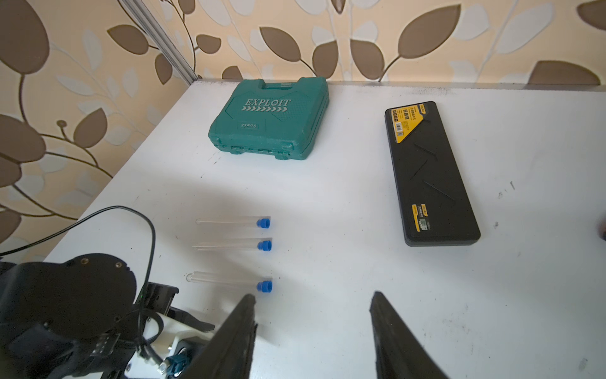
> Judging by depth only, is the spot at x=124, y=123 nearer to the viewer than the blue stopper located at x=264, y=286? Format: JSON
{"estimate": false}
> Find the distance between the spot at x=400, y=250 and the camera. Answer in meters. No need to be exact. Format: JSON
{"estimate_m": 0.31}
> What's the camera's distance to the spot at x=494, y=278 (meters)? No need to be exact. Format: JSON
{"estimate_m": 0.27}
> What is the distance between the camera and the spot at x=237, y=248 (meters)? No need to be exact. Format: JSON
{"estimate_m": 0.38}
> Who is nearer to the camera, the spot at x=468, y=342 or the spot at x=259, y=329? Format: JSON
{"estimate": "spot at x=468, y=342"}
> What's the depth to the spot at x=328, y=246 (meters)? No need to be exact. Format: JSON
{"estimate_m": 0.34}
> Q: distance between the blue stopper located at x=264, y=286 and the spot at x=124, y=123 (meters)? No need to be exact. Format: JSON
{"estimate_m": 0.65}
